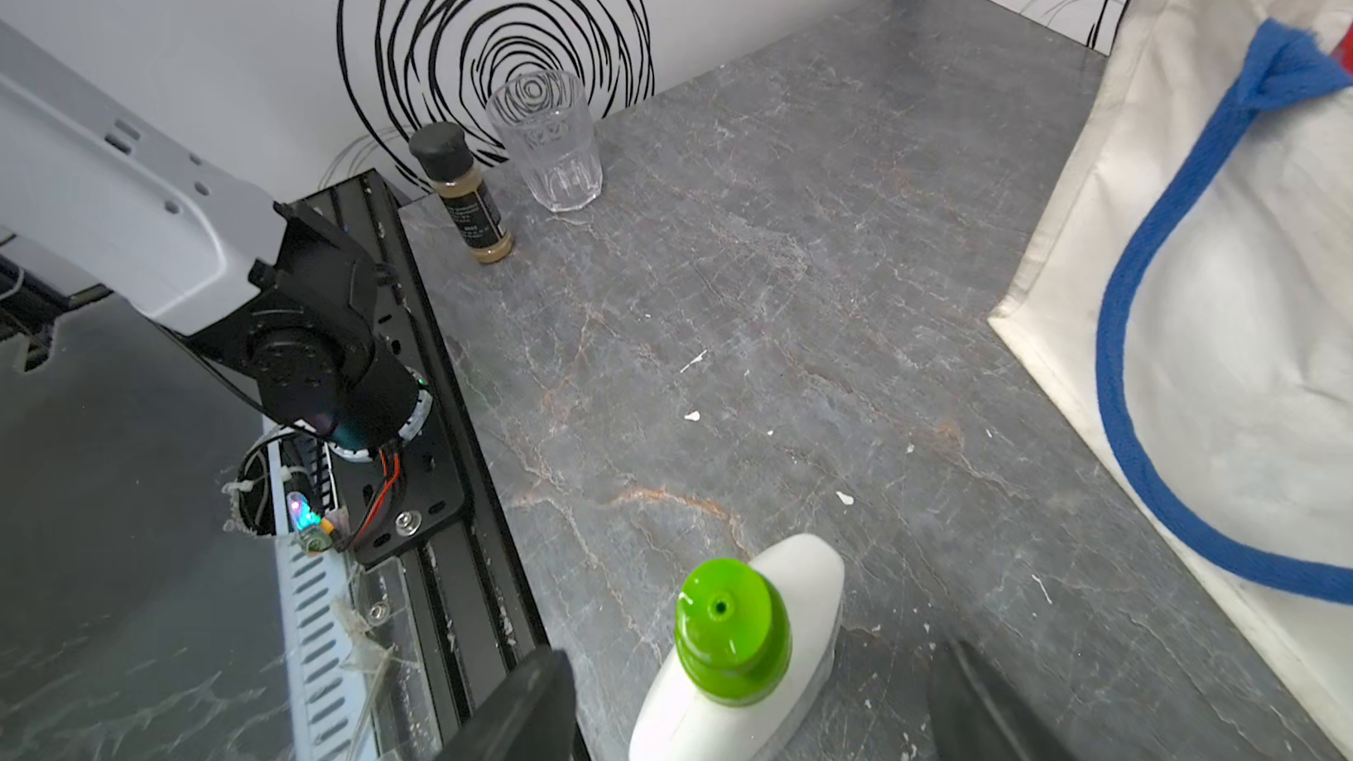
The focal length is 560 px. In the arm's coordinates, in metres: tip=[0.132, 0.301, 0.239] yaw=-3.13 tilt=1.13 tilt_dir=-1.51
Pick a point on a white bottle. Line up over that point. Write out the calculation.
White bottle: at (747, 718)
Spot straight below the gripper: (783, 733)
Offset right in the picture: about -0.009 m
Offset up in the picture: about 0.002 m
Picture right, in the arm's axes = (cos(yaw), sin(yaw)) = (cos(-3.13), sin(-3.13)) = (-1.000, -0.012)
Picture up, in the arm's axes = (-sin(yaw), cos(yaw)) = (0.012, -1.000)
Move = offset right * picture right + offset up * picture up = -0.009 * (-1.000, -0.012) + 0.002 * (0.012, -1.000) = (0.009, -0.002) m
Goal = tip + move = (0.132, 0.301) + (0.009, -0.002) = (0.141, 0.299) m
Length of the move = sqrt(0.009^2 + (-0.002)^2) = 0.009 m
Lined up to begin with (within 0.02 m)? 0.009 < 0.02, so yes
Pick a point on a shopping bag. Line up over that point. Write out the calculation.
Shopping bag: at (1306, 391)
Spot straight below the gripper: (783, 733)
Offset right in the picture: about 0.201 m
Offset up in the picture: about 0.103 m
Picture right, in the arm's axes = (cos(yaw), sin(yaw)) = (cos(-3.13), sin(-3.13)) = (-1.000, -0.012)
Picture up, in the arm's axes = (-sin(yaw), cos(yaw)) = (0.012, -1.000)
Move = offset right * picture right + offset up * picture up = 0.201 * (-1.000, -0.012) + 0.103 * (0.012, -1.000) = (-0.200, -0.105) m
Goal = tip + move = (0.132, 0.301) + (-0.200, -0.105) = (-0.068, 0.196) m
Length of the move = sqrt((-0.200)^2 + (-0.105)^2) = 0.226 m
Lined up to begin with (within 0.02 m)? 0.226 >= 0.02, so no
